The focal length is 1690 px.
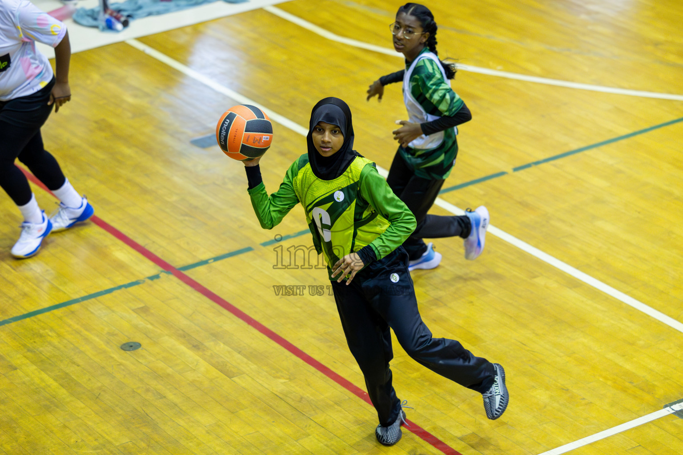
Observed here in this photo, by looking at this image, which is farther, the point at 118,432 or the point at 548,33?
the point at 548,33

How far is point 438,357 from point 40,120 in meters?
5.40

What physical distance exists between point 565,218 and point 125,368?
16.7 feet

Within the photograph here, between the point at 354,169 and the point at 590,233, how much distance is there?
20.3ft

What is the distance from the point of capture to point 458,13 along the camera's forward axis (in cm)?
2492

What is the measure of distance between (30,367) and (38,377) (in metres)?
0.21

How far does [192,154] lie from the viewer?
17.3 m

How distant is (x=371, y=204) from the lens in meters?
8.85

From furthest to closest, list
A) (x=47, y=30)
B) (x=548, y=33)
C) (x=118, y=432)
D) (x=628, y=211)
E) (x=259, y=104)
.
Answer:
(x=548, y=33), (x=259, y=104), (x=628, y=211), (x=47, y=30), (x=118, y=432)

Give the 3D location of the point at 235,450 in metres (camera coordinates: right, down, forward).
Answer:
(-0.63, 1.32, 10.01)

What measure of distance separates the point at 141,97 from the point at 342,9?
6.25 metres

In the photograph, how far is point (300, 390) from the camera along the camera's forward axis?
436 inches

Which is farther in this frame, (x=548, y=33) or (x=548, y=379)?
(x=548, y=33)

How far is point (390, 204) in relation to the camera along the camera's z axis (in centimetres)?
877

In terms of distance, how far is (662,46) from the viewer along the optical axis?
22.7m

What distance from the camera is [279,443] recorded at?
10148 millimetres

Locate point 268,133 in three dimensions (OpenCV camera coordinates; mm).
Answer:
(-389, -503, 9047)

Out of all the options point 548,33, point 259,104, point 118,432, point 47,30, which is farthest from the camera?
point 548,33

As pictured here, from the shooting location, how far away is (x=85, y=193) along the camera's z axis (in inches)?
624

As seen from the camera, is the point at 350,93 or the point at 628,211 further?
the point at 350,93

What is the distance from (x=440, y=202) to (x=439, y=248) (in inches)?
44.6

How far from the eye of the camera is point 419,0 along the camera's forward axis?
2498 cm

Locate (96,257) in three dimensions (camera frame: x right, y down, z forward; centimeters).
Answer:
(-203, 24, 1401)
